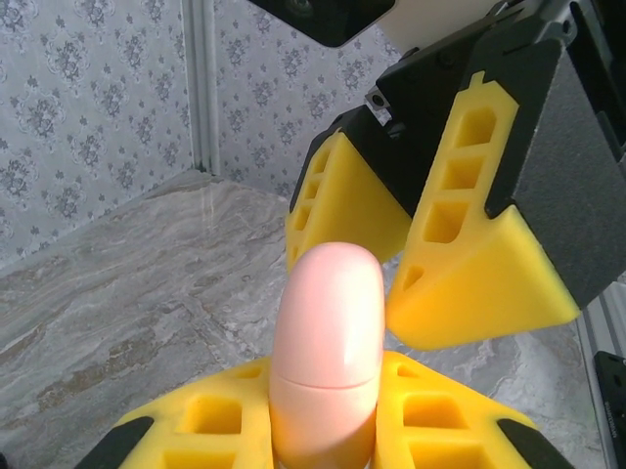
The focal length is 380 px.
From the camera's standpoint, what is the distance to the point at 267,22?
2.204ft

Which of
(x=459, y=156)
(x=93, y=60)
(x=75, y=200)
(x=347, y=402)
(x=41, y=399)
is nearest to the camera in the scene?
(x=347, y=402)

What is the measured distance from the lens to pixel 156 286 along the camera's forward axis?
503mm

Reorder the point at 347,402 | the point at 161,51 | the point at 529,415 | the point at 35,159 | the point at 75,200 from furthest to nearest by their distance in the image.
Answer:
1. the point at 161,51
2. the point at 75,200
3. the point at 35,159
4. the point at 529,415
5. the point at 347,402

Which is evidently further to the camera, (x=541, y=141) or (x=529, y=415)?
(x=529, y=415)

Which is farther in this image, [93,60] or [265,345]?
[93,60]

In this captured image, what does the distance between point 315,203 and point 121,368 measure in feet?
1.185

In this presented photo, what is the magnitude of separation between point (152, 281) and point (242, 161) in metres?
0.406

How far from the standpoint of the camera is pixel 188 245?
58.4 cm

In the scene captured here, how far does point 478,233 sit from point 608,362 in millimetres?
520

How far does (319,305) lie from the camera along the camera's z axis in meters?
0.066

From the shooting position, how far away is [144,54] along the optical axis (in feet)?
2.067

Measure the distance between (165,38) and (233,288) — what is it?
0.464 meters

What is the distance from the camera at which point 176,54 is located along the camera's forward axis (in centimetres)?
69.9

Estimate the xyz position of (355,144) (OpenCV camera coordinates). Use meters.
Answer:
(0.016, -0.033, 0.138)

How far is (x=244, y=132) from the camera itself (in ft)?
2.636

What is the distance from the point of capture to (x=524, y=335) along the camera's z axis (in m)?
0.495

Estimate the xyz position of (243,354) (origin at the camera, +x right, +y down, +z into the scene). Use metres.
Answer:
(-0.076, 0.133, 0.428)

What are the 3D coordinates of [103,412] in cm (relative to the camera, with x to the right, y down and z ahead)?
(-19.5, 16.7, 35.6)

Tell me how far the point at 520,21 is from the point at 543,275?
0.194ft

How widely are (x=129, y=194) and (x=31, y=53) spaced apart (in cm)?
27.6

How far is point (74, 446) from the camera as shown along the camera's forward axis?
32.9 cm

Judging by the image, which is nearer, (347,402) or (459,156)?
(347,402)
